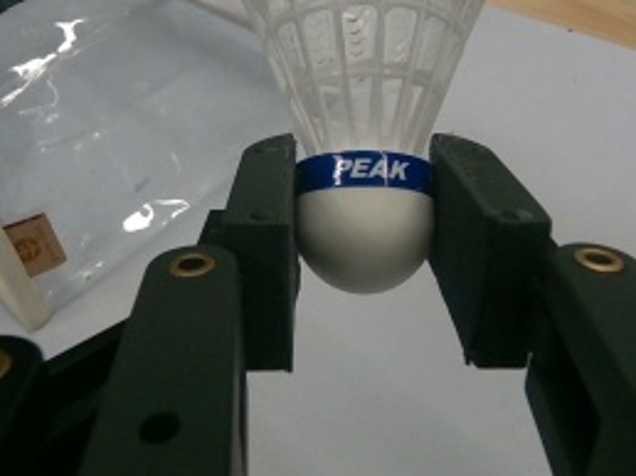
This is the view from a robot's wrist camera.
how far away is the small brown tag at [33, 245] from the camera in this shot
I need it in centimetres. 23.7 cm
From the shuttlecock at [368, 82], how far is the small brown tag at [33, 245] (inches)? 7.9 in
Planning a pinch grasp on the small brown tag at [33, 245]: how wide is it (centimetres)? 1.6 cm
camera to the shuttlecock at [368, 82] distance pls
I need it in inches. 3.8 in
